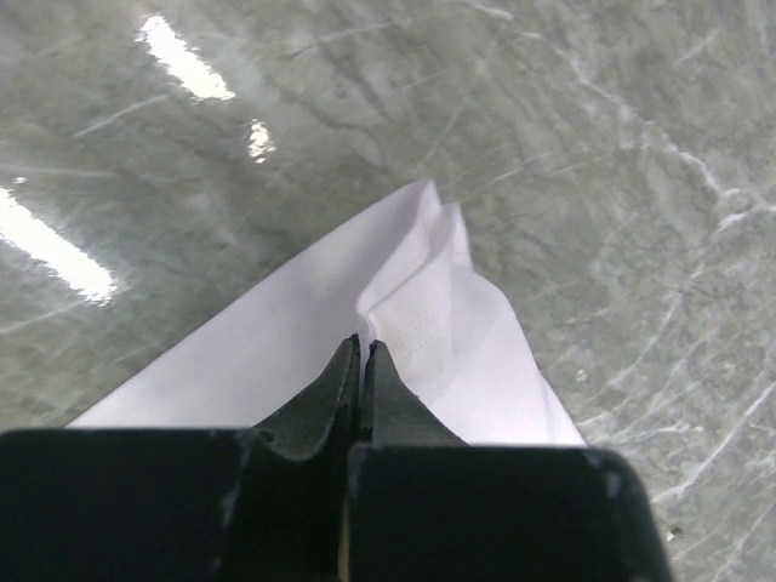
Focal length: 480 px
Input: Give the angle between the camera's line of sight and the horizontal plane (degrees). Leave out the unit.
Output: 63
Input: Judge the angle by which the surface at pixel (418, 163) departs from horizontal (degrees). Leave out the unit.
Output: 0
